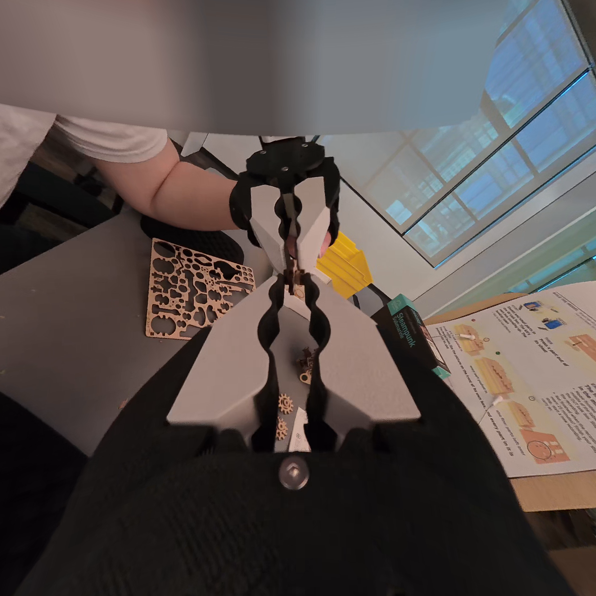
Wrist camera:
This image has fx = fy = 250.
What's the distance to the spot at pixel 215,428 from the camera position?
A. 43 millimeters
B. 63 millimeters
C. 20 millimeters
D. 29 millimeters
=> B. 63 millimeters
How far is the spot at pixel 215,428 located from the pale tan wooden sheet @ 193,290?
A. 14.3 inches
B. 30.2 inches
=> A. 14.3 inches
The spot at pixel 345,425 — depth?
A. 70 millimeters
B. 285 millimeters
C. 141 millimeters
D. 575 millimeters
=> A. 70 millimeters
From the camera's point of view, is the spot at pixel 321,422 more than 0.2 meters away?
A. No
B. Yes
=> B. Yes
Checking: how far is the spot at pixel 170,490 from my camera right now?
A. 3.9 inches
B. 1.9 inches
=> B. 1.9 inches
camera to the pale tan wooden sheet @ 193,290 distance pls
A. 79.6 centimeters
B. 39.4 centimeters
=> B. 39.4 centimeters
